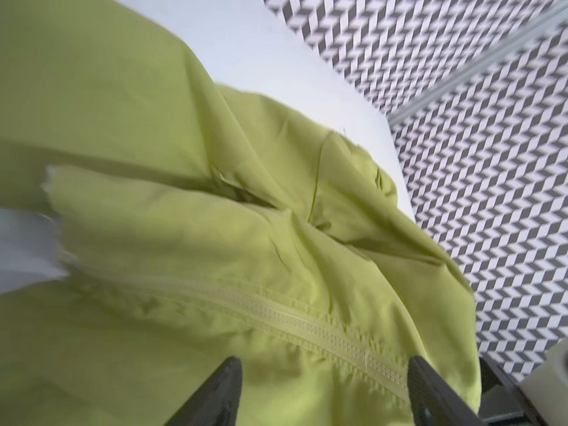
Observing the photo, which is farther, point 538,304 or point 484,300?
point 484,300

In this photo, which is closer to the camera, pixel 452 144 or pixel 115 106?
pixel 115 106

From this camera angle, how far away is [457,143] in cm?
63.3

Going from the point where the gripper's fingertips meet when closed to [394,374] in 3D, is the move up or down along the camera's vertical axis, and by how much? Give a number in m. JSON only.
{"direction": "down", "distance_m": 0.035}

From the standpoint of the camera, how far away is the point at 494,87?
577mm

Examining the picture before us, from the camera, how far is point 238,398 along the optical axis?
0.087m

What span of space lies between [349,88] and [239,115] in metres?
0.468

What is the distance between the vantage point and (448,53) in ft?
1.853

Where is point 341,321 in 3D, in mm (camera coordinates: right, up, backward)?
(39, -68, -152)

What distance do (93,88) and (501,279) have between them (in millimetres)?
801

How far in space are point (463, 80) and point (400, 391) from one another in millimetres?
785

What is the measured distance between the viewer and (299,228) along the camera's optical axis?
7.20 inches

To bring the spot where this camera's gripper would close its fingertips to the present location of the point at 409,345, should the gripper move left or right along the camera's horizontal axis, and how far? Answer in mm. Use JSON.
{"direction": "right", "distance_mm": 67}

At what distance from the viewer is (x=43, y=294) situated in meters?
0.149

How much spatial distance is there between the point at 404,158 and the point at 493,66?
29.7cm

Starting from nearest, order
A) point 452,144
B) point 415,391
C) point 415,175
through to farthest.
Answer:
point 415,391
point 452,144
point 415,175

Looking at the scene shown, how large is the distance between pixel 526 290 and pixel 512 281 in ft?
0.109

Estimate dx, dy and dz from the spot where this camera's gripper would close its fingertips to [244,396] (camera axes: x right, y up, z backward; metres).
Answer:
(-0.035, -0.039, -0.043)

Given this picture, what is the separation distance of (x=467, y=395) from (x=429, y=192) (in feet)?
2.144

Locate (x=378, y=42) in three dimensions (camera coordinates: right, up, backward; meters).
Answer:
(0.209, 0.345, -0.521)

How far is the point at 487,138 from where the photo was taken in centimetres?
58.1

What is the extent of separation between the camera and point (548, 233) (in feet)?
1.568

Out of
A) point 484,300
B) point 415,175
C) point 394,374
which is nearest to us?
point 394,374

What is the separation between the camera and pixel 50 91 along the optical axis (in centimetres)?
15.8

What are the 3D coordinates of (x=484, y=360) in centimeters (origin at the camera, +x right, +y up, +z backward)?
(17.8, -12.2, -18.2)

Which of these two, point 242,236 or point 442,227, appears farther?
point 442,227

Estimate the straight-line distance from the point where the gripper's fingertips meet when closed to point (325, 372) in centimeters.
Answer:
6.9
